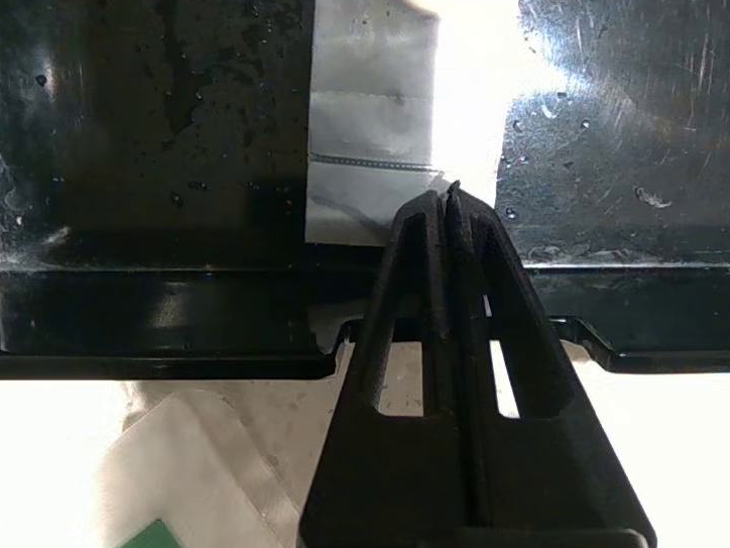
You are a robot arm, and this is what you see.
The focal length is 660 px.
(1) Find out if the surface at (x=286, y=122) is farther than 300 mm from the camera
Solution: No
(2) Does the surface at (x=226, y=246) lie beyond 100 mm of the camera?
Solution: Yes
(3) Give a pixel on a packet, and its distance along the optical axis in mm.
Solution: (x=405, y=88), 134 mm
